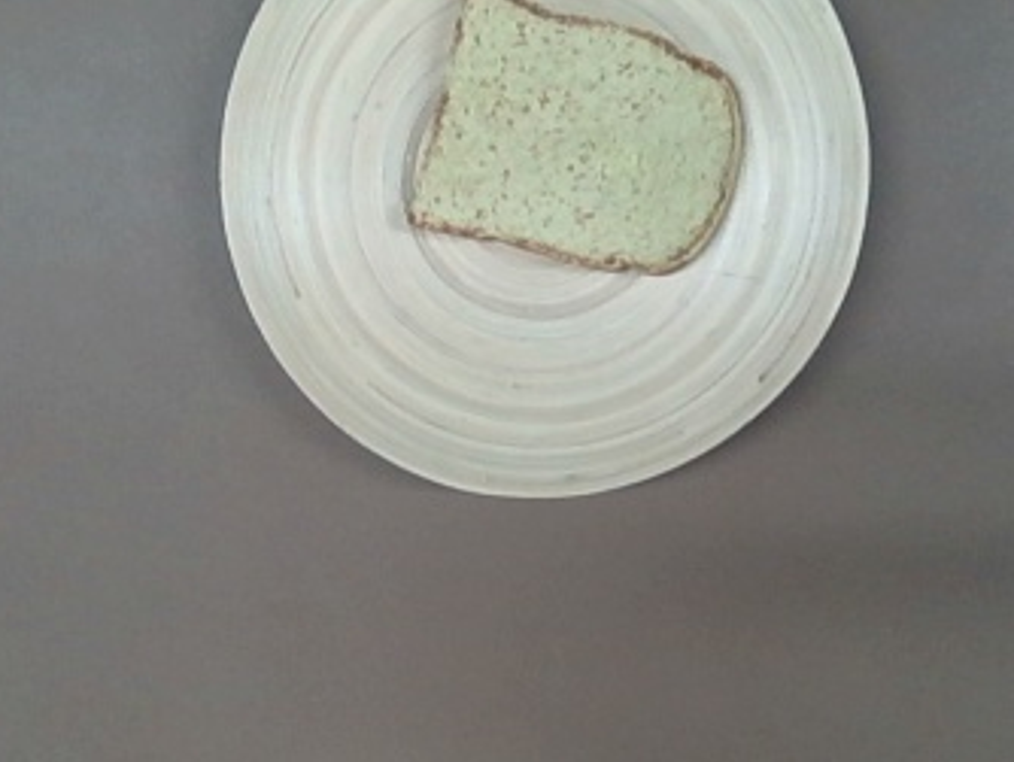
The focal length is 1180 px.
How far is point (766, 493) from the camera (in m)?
0.61
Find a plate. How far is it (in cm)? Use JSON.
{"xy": [502, 371], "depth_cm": 58.1}
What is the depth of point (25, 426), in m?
0.62
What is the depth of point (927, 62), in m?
0.57
